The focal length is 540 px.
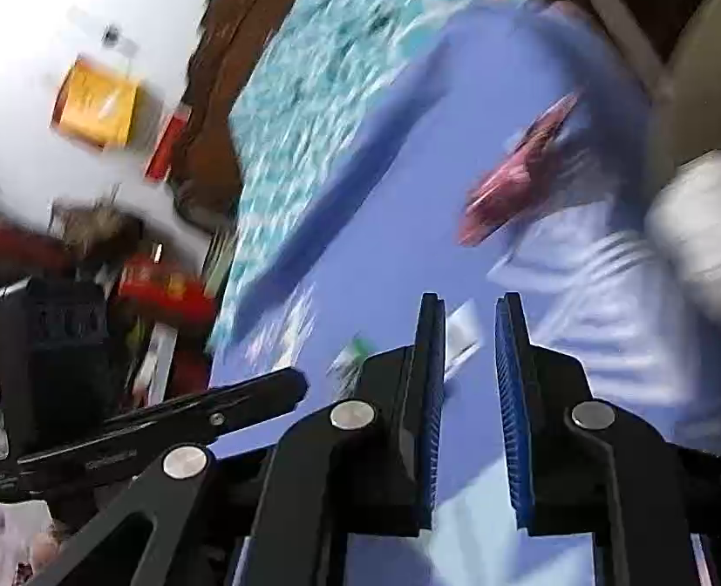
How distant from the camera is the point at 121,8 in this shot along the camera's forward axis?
2110 mm

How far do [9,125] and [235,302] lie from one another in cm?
219.7

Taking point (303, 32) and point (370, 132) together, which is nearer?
point (370, 132)

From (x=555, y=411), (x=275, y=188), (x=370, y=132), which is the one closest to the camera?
(x=555, y=411)

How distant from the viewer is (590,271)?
0.705 feet

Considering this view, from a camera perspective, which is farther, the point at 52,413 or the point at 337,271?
the point at 337,271

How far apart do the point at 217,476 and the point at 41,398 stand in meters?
0.199

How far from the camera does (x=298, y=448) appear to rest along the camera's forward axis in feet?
0.268

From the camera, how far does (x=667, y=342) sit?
161mm

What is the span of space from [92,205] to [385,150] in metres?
2.360

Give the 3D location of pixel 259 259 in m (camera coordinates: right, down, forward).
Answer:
(-0.206, -0.063, 1.085)

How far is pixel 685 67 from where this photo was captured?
0.209 m

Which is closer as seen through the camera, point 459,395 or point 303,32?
point 459,395

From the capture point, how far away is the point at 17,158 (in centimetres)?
234.5

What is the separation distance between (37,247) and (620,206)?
2.388 metres

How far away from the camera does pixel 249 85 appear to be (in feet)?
7.175

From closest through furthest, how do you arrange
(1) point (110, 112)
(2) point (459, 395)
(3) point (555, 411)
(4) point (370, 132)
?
(3) point (555, 411) < (2) point (459, 395) < (4) point (370, 132) < (1) point (110, 112)

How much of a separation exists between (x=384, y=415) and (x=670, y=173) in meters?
0.186

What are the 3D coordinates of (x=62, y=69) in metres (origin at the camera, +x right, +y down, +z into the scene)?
(-1.524, -0.978, 2.192)

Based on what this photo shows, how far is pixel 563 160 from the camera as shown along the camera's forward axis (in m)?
0.265

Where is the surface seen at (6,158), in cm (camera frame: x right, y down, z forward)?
(-190.9, -57.2, 233.5)

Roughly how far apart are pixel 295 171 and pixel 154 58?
1.525 m

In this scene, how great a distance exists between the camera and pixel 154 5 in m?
2.129
